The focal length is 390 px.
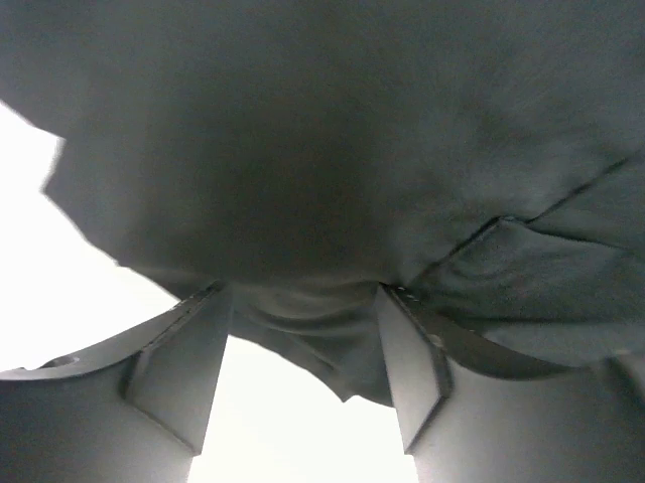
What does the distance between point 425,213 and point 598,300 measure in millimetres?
70

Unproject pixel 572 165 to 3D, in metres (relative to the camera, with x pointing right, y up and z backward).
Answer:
(0.079, 0.025, -0.120)

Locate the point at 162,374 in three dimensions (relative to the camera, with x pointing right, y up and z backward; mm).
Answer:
(-34, -29, -88)

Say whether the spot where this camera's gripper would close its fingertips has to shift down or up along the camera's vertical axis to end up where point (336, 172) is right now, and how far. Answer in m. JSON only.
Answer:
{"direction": "up", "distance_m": 0.043}

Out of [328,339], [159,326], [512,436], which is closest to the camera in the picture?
[512,436]

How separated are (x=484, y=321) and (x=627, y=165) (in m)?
0.072

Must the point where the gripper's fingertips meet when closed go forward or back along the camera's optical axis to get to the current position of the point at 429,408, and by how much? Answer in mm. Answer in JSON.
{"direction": "back", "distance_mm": 66}

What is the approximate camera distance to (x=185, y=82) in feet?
0.438

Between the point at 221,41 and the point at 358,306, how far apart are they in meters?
0.114

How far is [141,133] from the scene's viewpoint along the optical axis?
0.148 m

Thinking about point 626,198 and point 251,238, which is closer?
point 626,198

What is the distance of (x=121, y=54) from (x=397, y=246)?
0.120 metres

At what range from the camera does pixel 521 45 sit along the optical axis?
107 millimetres

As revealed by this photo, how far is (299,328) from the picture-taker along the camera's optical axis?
0.607 ft

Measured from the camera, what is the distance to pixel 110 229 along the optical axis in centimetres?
17.3

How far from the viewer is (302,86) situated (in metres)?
0.127

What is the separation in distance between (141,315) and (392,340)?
0.173 m

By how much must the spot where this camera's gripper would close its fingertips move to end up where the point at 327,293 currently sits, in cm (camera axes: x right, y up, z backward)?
(1.0, -0.3, -1.7)

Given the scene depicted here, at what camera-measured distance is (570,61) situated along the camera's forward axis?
4.18 inches

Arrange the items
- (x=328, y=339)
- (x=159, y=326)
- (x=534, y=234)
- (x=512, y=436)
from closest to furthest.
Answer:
(x=512, y=436) < (x=159, y=326) < (x=534, y=234) < (x=328, y=339)

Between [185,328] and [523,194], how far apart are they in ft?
0.366

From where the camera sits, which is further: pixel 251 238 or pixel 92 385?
pixel 251 238

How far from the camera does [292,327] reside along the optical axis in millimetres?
186

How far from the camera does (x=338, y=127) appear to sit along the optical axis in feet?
0.433

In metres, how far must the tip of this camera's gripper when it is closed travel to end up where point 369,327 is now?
0.046

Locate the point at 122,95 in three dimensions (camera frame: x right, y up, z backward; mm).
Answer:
(-71, 56, -143)

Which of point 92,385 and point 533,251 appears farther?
point 533,251
